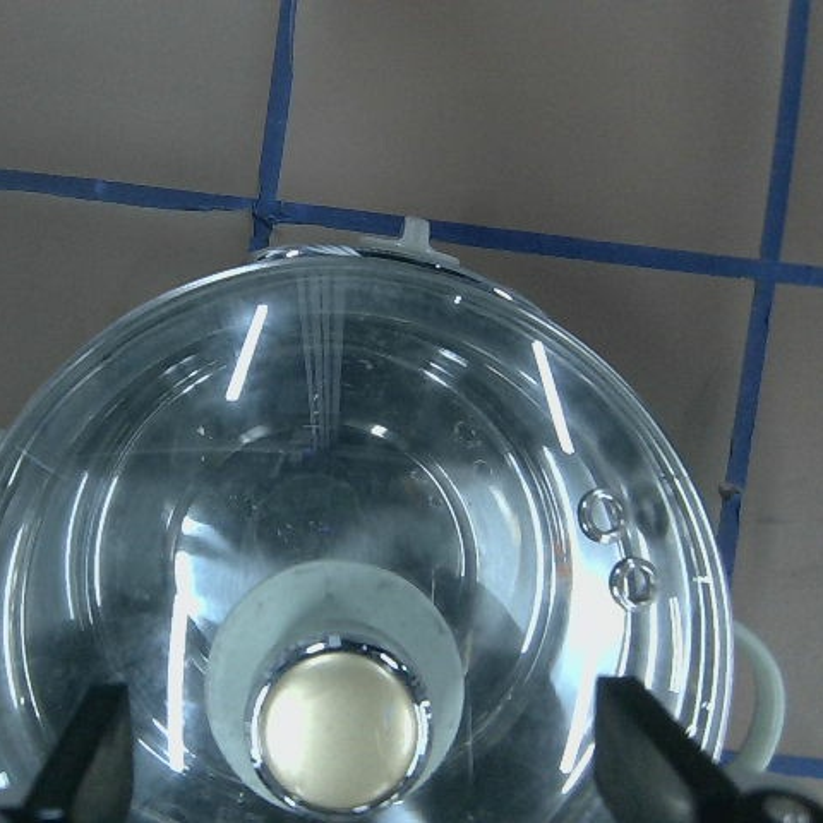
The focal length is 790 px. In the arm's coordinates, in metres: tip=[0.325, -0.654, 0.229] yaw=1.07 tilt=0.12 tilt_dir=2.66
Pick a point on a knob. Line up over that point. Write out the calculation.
Knob: at (338, 729)
Where the gripper would land: (351, 663)
Offset right in the image: about -0.003 m
Offset up in the image: about -0.015 m
Image right, in the arm's axes = (cos(yaw), sin(yaw)) = (cos(1.07), sin(1.07)) = (0.480, 0.877)
Image up, in the arm's axes = (-sin(yaw), cos(yaw)) = (-0.877, 0.480)
Move = offset right * image right + offset up * image up = -0.003 * (0.480, 0.877) + (-0.015) * (-0.877, 0.480) = (0.012, -0.010) m
Target = tip + move = (0.325, -0.654) + (0.012, -0.010) = (0.337, -0.664) m
Length of the move = sqrt(0.012^2 + (-0.010)^2) = 0.016 m
Lined up to begin with (within 0.02 m)? 0.016 < 0.02, so yes
